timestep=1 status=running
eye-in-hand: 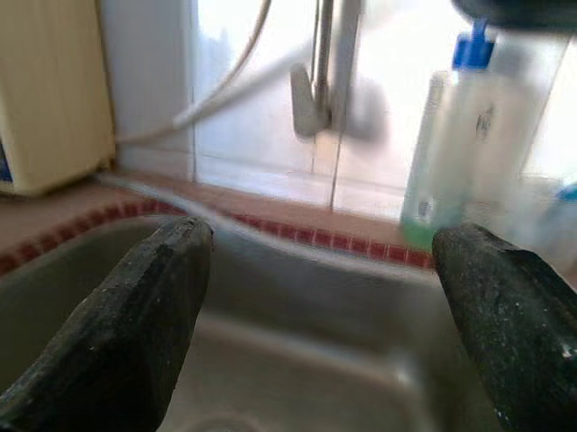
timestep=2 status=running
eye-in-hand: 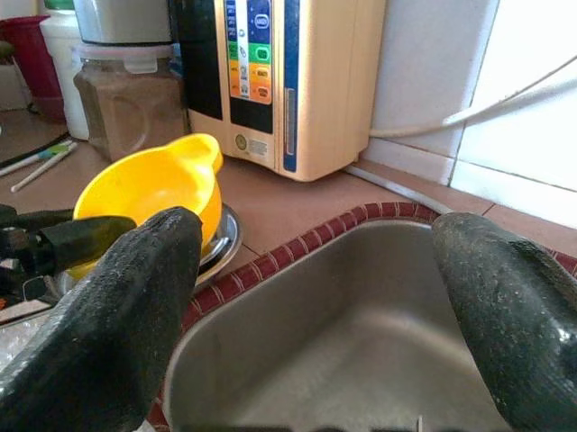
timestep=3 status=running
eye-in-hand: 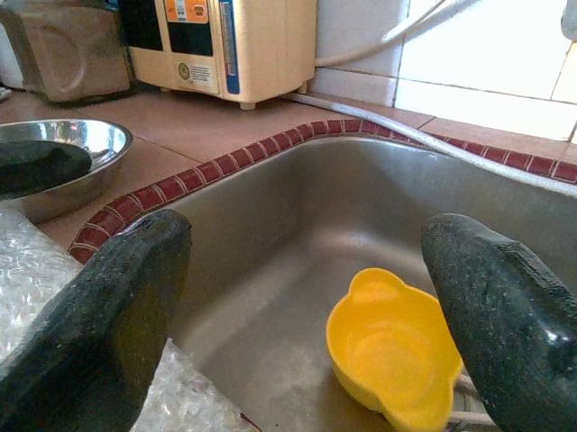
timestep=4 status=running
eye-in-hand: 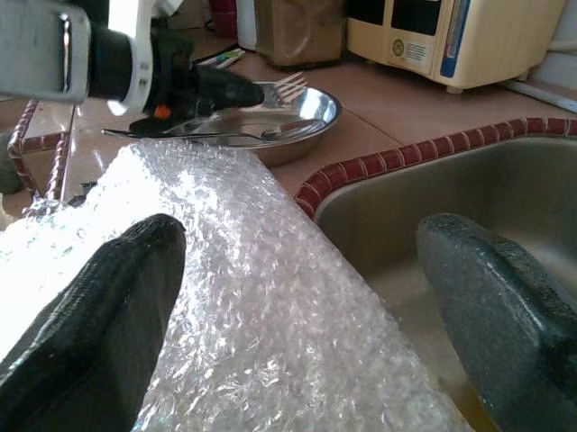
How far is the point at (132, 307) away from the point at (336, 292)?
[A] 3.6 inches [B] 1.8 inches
[A]
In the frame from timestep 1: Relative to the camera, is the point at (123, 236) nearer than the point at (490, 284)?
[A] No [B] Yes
[A]
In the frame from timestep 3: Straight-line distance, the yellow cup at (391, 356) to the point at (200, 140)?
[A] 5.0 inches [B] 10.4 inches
[B]
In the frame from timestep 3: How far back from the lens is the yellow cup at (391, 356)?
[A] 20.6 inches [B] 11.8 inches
[B]
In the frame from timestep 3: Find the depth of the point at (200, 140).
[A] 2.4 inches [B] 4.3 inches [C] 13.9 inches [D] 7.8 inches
[C]
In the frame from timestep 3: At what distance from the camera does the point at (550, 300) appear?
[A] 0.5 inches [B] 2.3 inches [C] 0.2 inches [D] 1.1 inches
[B]
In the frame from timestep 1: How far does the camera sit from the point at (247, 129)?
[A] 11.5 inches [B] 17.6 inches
[B]
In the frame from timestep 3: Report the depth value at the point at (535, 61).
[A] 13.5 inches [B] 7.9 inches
[A]
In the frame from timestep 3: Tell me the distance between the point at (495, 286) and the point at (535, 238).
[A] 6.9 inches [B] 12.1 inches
[B]
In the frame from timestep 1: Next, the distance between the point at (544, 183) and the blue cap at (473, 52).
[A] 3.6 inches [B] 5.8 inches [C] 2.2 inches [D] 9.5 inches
[B]
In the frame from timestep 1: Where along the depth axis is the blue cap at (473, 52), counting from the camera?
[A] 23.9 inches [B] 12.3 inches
[B]
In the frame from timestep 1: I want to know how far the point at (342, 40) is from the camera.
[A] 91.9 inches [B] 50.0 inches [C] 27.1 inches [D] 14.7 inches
[D]
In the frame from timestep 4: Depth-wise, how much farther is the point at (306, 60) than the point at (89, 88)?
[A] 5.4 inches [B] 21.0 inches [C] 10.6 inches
[C]
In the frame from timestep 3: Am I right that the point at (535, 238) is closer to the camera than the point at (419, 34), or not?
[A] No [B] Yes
[B]
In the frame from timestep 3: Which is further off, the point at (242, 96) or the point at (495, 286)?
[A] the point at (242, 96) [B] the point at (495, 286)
[A]
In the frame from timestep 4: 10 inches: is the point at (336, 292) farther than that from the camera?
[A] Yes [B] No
[B]
